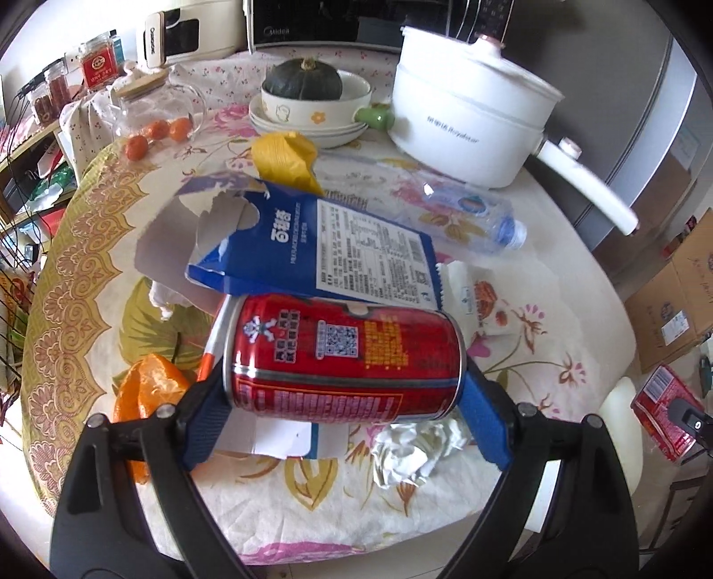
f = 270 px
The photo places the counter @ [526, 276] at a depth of 250 millimetres.
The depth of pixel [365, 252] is 179 millimetres.
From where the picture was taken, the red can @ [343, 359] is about 88 millimetres away.
